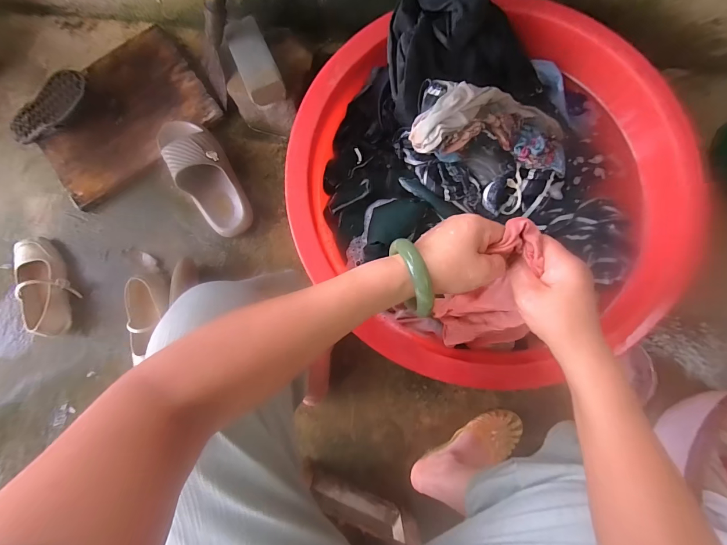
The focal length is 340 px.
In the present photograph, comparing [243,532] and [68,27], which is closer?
[243,532]

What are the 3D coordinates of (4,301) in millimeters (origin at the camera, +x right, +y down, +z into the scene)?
(-707, 57, 659)

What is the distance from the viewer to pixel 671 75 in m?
0.73

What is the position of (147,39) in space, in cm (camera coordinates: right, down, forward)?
(-48.3, -52.2, 74.8)

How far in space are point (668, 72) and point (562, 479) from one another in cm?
87.3

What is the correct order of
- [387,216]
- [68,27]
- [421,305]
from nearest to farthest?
[421,305]
[387,216]
[68,27]

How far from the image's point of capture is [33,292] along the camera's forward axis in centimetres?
66.3

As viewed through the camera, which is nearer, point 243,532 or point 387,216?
point 243,532

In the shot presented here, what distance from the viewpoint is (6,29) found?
2.474 ft

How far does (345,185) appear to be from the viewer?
62.6 centimetres

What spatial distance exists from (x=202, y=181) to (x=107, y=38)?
17.67 inches

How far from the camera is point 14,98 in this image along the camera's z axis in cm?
76.1

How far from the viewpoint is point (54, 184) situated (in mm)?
712

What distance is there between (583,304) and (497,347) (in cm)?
31.3

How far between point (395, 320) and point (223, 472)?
1.152 ft

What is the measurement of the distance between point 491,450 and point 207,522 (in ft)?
1.64

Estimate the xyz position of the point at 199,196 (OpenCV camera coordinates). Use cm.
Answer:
(-33.5, -15.6, 68.7)

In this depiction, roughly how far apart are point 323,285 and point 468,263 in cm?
11.8

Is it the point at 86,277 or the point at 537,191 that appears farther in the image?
the point at 86,277

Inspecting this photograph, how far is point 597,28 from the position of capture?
0.59 m

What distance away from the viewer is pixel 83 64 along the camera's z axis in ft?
2.52

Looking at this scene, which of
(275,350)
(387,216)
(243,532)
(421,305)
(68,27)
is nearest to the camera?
(275,350)

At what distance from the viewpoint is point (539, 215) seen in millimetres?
620
